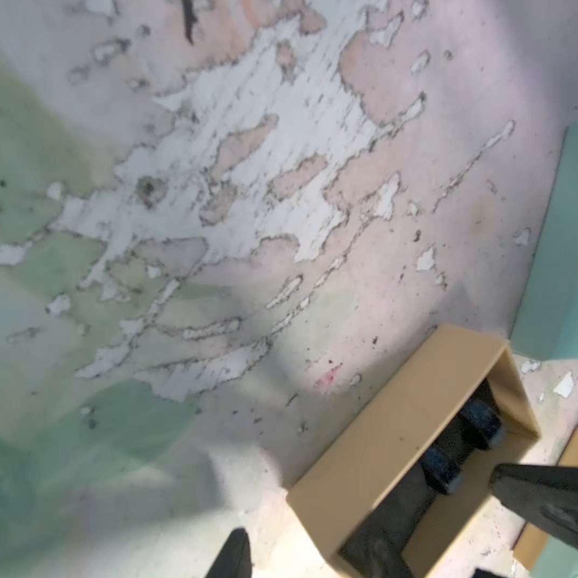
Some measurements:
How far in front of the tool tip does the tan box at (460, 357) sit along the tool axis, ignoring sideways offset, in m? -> 0.03 m from the fingertips.
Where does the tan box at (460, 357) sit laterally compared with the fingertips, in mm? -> Just about 46 mm right.
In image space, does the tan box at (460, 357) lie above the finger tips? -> Yes.
